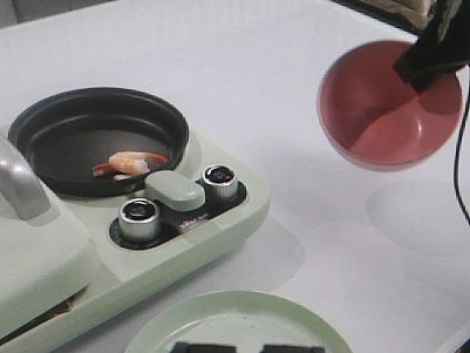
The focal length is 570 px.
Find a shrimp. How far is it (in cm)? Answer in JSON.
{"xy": [130, 162], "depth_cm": 52.3}
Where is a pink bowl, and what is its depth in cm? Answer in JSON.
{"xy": [390, 104], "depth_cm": 54.2}
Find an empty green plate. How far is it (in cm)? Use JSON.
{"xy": [308, 332], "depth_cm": 47.4}
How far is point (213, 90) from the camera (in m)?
0.786
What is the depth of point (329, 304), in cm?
51.3
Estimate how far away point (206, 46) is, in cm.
88.7
